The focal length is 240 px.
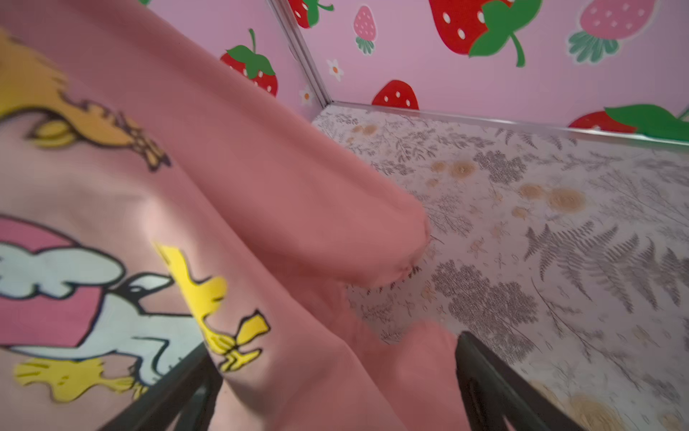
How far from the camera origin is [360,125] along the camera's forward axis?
2.127 feet

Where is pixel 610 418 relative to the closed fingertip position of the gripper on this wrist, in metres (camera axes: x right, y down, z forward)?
(0.247, 0.126, 0.126)

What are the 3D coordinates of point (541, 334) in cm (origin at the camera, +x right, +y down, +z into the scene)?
(22.5, 13.0, 26.9)

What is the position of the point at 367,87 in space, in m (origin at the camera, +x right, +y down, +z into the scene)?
(0.075, -0.321, 0.671)

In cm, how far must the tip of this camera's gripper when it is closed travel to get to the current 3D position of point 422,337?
26.2

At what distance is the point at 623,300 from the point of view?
25.8 centimetres

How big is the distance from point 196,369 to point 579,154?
512 millimetres

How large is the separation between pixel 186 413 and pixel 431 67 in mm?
605

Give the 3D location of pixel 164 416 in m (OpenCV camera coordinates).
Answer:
(-0.049, 0.054, 0.067)

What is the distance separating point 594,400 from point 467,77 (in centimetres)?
48.0

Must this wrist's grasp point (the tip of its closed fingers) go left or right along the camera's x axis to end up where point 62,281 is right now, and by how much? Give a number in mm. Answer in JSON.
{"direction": "left", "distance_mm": 79}

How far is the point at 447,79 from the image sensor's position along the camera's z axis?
1.659ft

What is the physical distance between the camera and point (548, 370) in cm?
25.1

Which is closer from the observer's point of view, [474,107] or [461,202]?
[461,202]

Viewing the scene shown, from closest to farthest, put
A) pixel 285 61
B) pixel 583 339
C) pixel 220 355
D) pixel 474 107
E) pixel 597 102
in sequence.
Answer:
pixel 220 355 < pixel 583 339 < pixel 597 102 < pixel 474 107 < pixel 285 61

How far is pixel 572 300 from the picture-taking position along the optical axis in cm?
27.5

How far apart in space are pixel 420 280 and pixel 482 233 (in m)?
0.11

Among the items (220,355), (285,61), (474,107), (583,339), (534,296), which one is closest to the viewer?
(220,355)

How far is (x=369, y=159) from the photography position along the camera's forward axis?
558mm

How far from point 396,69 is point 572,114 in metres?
0.35

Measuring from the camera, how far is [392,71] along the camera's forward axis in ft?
1.92

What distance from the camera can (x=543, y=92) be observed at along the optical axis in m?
0.41

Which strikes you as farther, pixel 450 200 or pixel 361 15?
pixel 361 15

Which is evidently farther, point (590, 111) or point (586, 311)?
point (590, 111)

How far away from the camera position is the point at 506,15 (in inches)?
14.64

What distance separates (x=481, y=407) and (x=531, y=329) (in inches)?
11.11

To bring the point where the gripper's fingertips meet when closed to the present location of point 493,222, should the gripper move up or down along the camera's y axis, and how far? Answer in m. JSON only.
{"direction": "up", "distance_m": 0.033}
